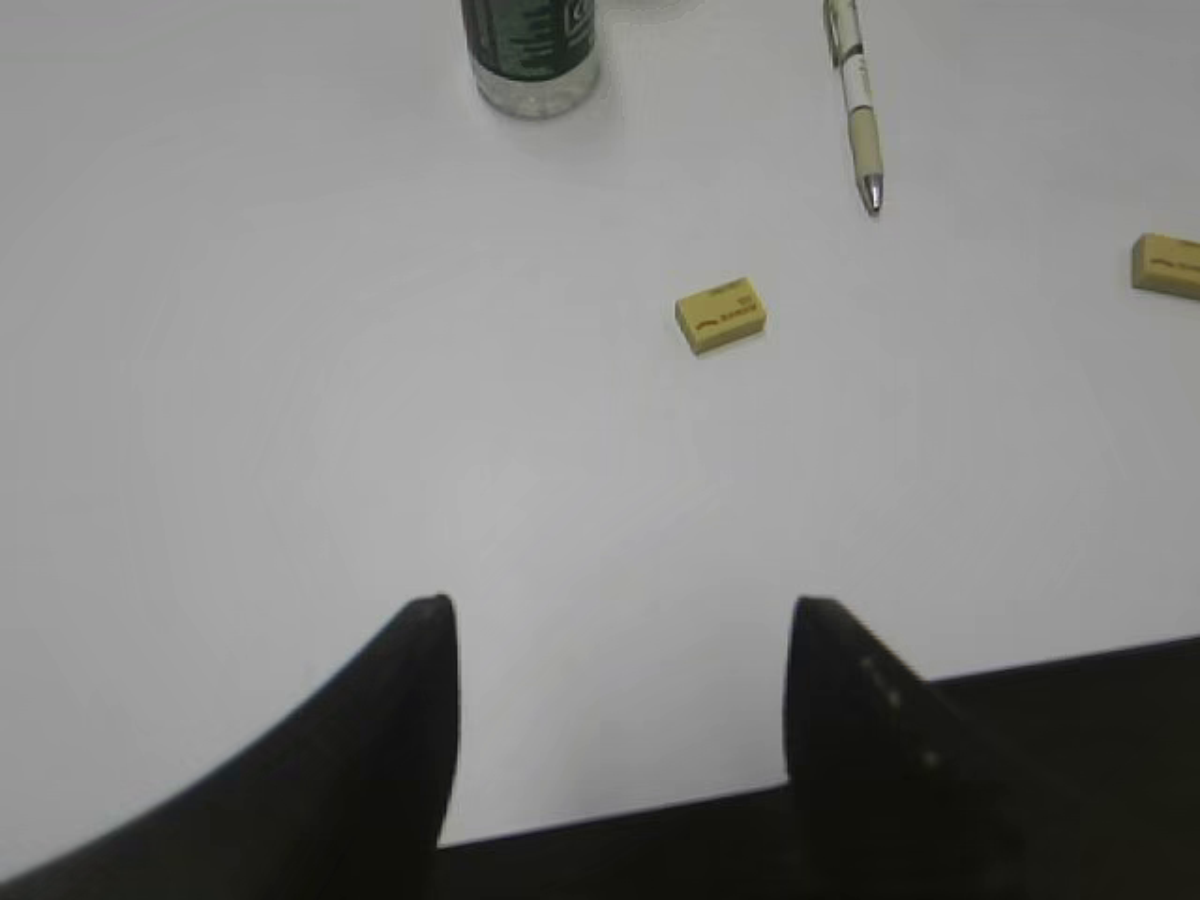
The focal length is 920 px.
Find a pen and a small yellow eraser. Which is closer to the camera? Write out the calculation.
Pen: pixel (852, 42), depth ≈ 43.8 cm
Small yellow eraser: pixel (726, 314), depth ≈ 37.1 cm
Comparison: 37.1 < 43.8
Closer: small yellow eraser
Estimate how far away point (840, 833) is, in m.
0.097
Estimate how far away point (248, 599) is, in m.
0.330
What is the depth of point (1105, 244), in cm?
39.9
